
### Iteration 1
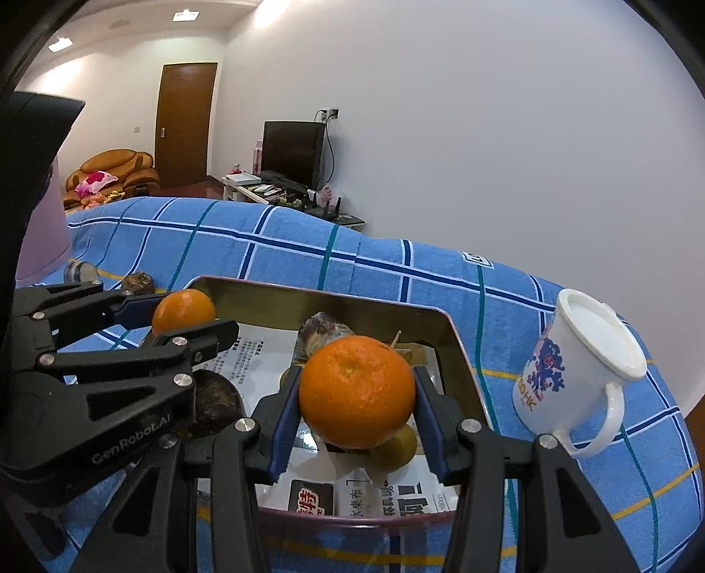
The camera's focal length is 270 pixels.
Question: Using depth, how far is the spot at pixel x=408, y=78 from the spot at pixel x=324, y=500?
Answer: approximately 156.4 cm

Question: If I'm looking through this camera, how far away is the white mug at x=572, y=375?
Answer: approximately 13.2 cm


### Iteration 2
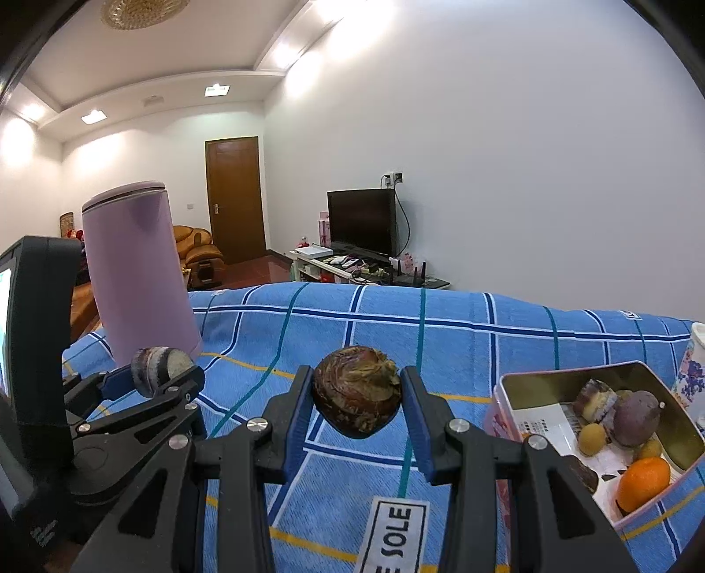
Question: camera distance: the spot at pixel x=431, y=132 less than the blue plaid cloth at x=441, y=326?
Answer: no

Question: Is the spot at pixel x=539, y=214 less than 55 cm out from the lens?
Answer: no

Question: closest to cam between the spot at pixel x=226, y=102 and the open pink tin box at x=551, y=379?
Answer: the open pink tin box at x=551, y=379

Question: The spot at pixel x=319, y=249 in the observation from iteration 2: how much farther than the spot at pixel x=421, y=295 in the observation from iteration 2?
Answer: approximately 204.3 cm

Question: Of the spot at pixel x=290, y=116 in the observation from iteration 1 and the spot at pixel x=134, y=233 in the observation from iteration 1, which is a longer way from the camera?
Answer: the spot at pixel x=290, y=116 in the observation from iteration 1


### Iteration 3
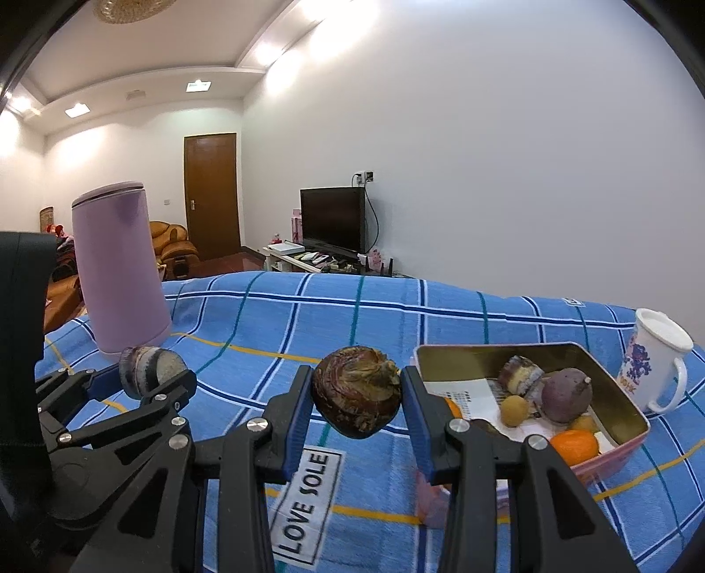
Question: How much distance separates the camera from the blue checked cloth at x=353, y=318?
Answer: approximately 32.0 cm

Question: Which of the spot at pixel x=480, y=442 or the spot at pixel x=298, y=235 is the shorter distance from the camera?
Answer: the spot at pixel x=480, y=442

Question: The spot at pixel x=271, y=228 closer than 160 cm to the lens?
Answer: no

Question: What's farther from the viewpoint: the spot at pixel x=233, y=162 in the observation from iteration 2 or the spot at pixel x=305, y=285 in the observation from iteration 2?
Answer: the spot at pixel x=233, y=162 in the observation from iteration 2

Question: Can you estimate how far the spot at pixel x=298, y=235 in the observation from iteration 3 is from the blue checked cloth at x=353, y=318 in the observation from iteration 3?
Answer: approximately 229.7 cm

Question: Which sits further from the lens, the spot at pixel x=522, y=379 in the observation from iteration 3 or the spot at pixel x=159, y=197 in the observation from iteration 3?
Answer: the spot at pixel x=159, y=197 in the observation from iteration 3

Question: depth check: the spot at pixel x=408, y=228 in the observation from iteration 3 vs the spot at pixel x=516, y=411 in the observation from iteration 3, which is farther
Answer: the spot at pixel x=408, y=228 in the observation from iteration 3

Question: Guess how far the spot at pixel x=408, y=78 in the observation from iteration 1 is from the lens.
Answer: approximately 100.4 cm

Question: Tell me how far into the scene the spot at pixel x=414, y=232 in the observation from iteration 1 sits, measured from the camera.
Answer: approximately 131.4 cm

